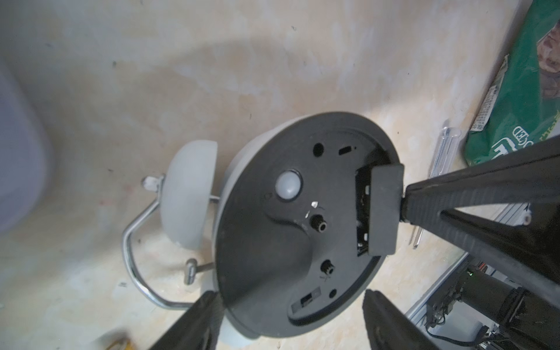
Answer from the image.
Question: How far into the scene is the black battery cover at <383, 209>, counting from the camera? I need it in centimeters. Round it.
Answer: Approx. 10 cm

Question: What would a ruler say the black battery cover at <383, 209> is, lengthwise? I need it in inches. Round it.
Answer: Approx. 2 in

